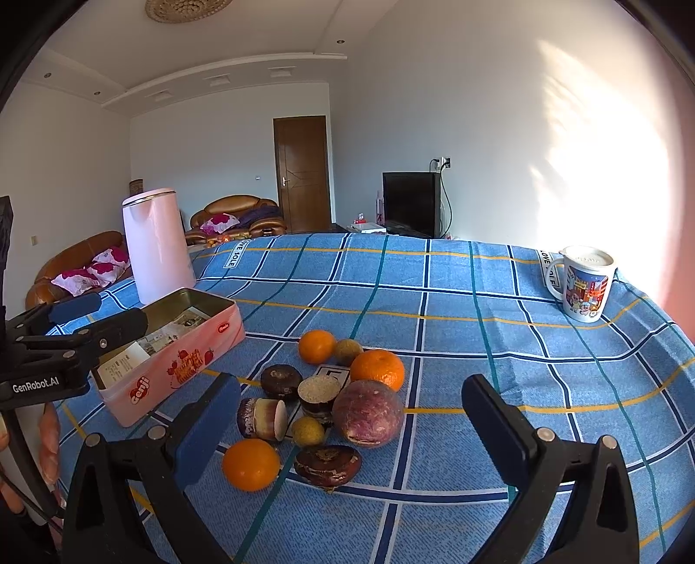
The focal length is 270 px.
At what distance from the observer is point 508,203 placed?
1143 millimetres

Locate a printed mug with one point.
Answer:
[586,283]

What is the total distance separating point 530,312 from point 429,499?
0.313m

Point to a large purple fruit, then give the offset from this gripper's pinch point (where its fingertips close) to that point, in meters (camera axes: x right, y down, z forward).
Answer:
(368, 412), offset (0.010, 0.036, 0.029)

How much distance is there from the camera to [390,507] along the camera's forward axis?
0.128 m

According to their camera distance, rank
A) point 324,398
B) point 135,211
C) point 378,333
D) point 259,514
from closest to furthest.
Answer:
point 259,514
point 324,398
point 378,333
point 135,211

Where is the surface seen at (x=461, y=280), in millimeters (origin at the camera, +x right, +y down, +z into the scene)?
(179, -30, 406)

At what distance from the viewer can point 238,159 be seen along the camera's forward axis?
3.566 m

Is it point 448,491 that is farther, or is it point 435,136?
point 435,136

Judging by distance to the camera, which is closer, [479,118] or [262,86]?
[479,118]

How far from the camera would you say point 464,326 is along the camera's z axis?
1.013ft

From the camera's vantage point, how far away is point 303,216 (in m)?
4.375

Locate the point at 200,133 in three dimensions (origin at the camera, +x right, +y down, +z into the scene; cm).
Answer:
(-241.0, -263.9, 315.4)

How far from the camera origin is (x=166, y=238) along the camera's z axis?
1.333 ft

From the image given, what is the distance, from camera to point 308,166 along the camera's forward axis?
4057mm

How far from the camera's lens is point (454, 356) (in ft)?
0.855

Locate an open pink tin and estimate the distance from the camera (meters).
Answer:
[173,356], 0.221 meters

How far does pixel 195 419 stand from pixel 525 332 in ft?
1.135

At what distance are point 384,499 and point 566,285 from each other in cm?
38.3

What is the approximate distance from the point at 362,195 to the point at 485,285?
9.953 feet
